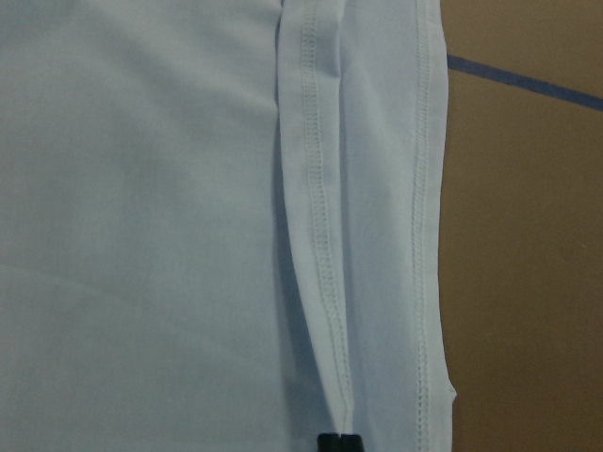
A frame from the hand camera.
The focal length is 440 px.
Q1. Determine the distance from the surface at (x=422, y=364) to the surface at (x=386, y=78). (in centimeters)
A1. 15.3 cm.

Q2. Please report the distance between the lens and the surface at (x=386, y=78). (in centimeters)
A2. 24.4 cm.

Q3. What is the distance between the camera and the surface at (x=331, y=378), in centimeters?
A3. 17.7 cm.

Q4. Depth reading at the surface at (x=422, y=364), in centimeters?
A4. 19.4 cm.

Q5. i need the depth for the surface at (x=94, y=23)
(in centimeters)
A5. 21.2 cm.

